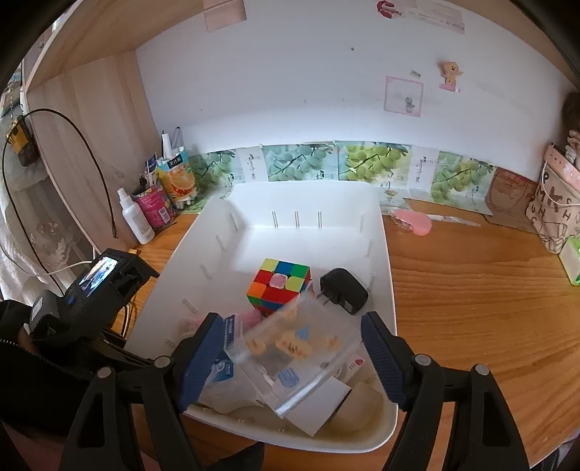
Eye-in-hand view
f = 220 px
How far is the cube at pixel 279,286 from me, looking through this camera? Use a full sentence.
The camera sees the cube at pixel 279,286 at a depth of 23.4cm.

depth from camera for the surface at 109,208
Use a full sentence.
From the lens, the surface at 109,208 is about 33.3cm away.

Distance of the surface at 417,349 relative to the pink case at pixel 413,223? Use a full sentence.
Measured in 3D, the distance from the pink case at pixel 413,223 to the surface at 417,349 is 21.1cm.

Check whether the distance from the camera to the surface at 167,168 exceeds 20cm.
Yes

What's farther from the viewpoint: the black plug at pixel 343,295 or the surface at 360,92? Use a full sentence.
In terms of distance to the camera, between the black plug at pixel 343,295 and the surface at 360,92 the larger belongs to the surface at 360,92.

